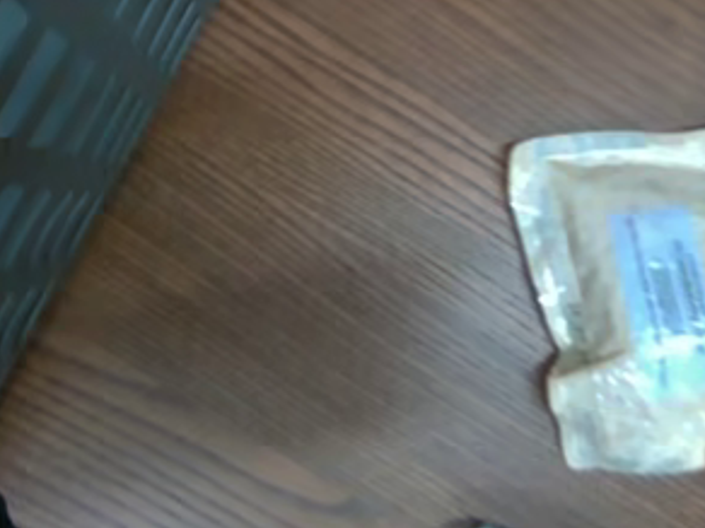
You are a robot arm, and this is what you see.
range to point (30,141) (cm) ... 20.9
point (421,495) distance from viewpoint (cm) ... 33.8
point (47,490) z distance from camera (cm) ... 34.0
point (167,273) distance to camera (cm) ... 33.7
